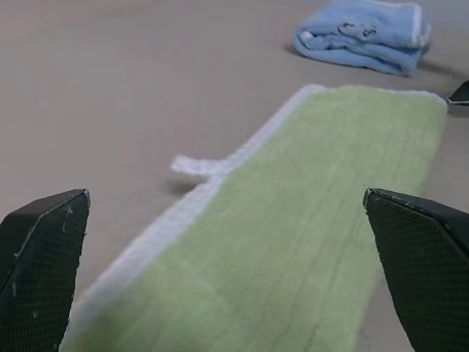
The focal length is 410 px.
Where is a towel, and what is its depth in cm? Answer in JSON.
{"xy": [384, 37], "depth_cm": 47.4}
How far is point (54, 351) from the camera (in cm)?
7.6
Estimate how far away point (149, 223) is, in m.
0.250
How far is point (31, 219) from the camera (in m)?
0.074
